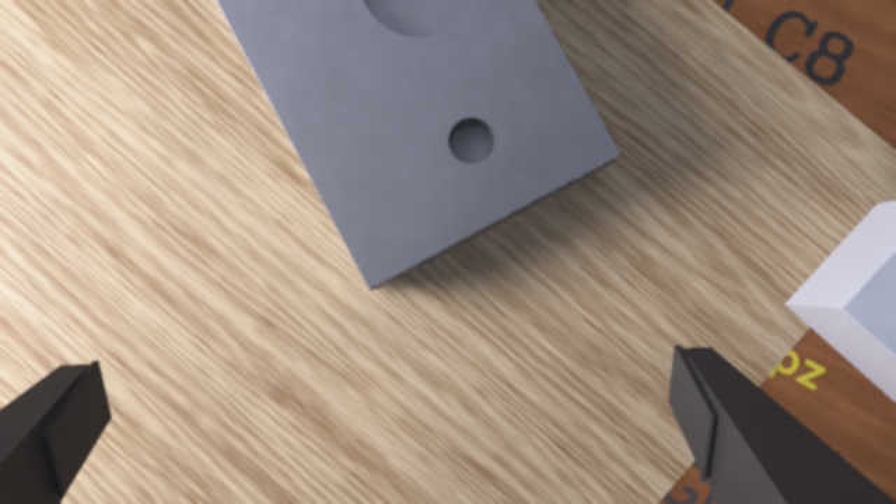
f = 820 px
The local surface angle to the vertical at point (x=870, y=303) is 90 deg.
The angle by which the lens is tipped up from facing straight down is 3 deg.
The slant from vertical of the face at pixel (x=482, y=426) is 90 deg.
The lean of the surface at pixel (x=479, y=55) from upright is 90 deg.
